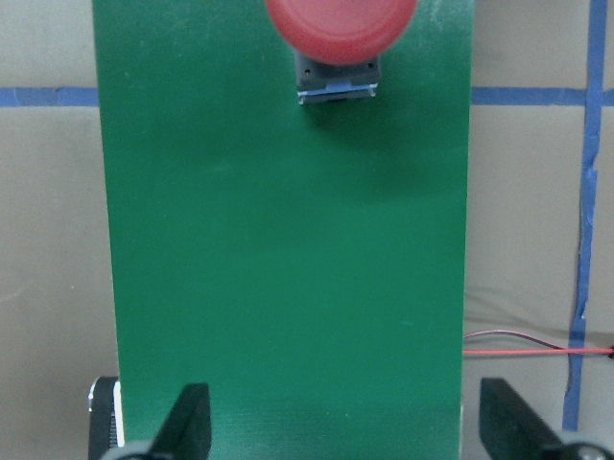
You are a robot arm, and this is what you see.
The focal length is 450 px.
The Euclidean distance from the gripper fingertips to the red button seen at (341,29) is 4.7 inches.
